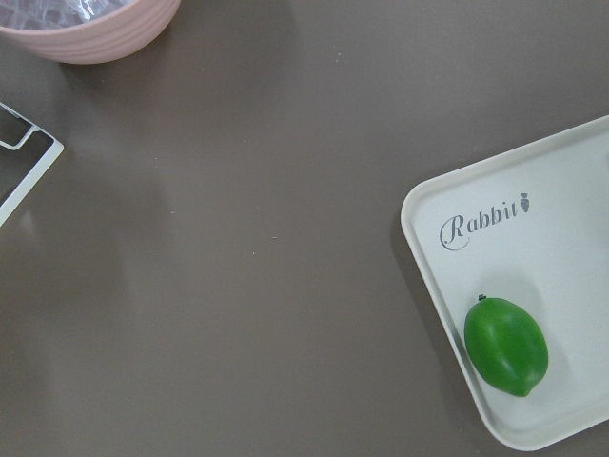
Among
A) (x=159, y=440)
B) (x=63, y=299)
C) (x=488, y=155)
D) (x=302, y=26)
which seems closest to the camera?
(x=159, y=440)

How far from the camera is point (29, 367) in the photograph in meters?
0.347

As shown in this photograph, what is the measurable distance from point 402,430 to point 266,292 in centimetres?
15.0

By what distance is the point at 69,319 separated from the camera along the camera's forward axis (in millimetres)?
356

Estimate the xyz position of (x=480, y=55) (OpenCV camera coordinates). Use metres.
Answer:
(0.165, -0.165, 0.416)

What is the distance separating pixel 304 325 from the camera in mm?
358

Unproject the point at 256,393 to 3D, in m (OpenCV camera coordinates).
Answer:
(-0.038, 0.127, 0.345)

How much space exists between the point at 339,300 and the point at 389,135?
154mm

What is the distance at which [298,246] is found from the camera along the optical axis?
37.2cm

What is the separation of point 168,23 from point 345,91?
18.1 centimetres

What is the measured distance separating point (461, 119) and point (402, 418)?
261 mm

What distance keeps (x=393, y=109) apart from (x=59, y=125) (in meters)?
0.299

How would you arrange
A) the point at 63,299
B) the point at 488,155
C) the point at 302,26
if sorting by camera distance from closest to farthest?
the point at 63,299
the point at 488,155
the point at 302,26

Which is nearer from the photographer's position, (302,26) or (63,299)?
(63,299)

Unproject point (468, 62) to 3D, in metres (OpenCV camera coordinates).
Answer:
(0.153, -0.158, 0.414)

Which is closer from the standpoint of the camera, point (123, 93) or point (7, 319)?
point (7, 319)

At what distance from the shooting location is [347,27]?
1.380 ft

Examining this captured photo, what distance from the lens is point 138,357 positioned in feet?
1.148

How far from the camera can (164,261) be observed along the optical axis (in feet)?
1.206

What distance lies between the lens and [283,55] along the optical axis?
16.24 inches

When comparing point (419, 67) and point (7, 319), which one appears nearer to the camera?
point (7, 319)

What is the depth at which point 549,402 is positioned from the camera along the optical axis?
1.131ft

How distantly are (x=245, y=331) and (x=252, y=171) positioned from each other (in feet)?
0.447
